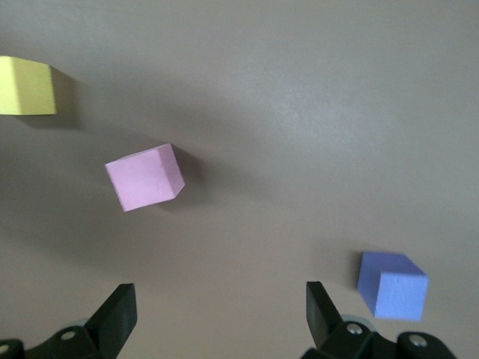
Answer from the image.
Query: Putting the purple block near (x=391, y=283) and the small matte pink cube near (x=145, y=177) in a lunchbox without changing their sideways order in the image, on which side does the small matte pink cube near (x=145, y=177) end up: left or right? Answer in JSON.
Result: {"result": "left"}
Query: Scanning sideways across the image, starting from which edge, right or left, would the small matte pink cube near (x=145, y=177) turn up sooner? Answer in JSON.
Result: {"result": "left"}
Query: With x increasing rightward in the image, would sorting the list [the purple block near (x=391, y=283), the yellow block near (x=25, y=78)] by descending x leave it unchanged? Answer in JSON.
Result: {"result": "yes"}
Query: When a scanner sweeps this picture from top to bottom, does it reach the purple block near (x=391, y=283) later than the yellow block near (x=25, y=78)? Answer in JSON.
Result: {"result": "yes"}
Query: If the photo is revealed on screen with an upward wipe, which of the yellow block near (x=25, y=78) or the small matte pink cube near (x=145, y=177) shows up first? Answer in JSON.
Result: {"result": "the small matte pink cube"}
